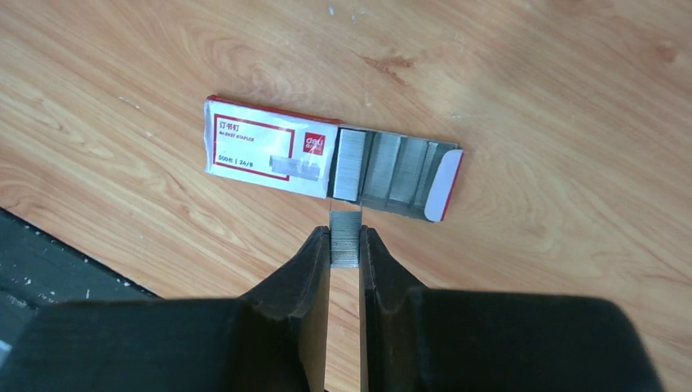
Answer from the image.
Relative to the camera, the small flat white-and-red cardboard box located at [269, 155] sits at a depth of 17.6 cm.
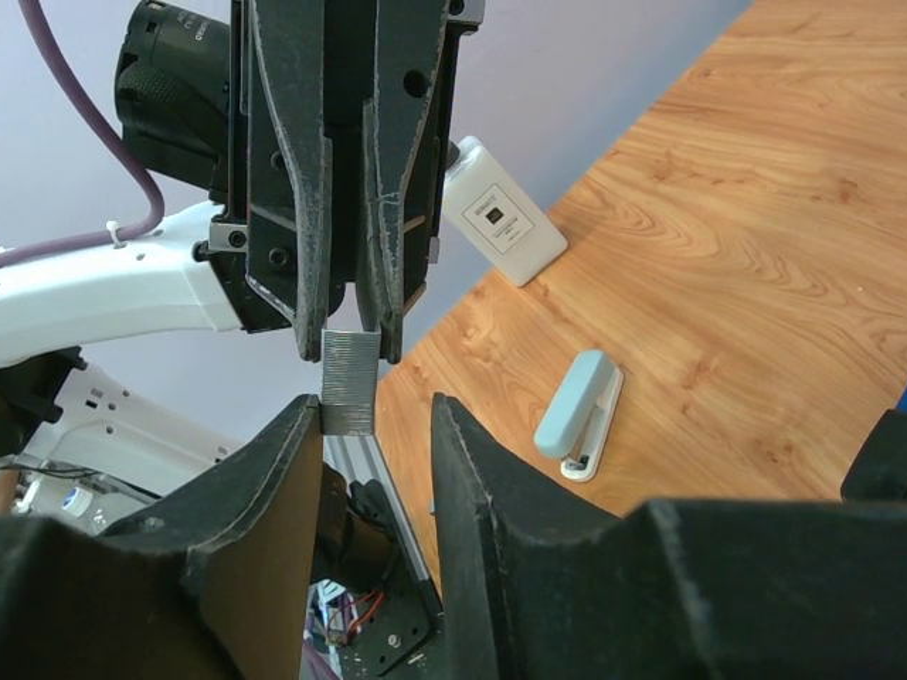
Relative to the camera, the staples located at [349, 390] sits at a depth of 13.5 cm.
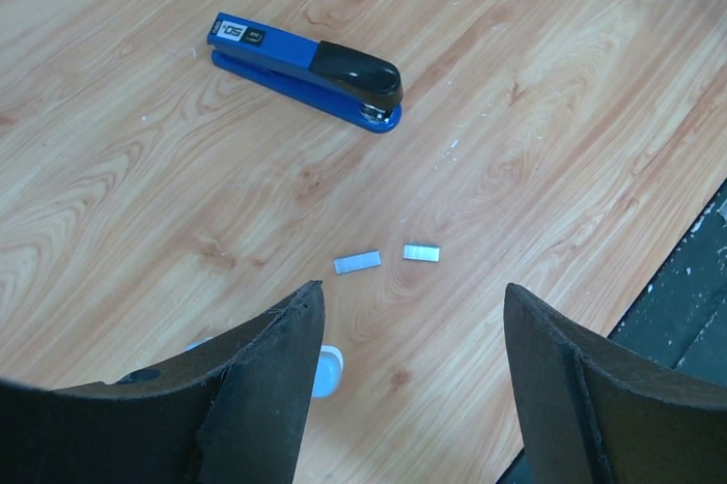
Relative to the camera, the wooden desk located at [591, 141] sits at a depth of 40.5 cm.
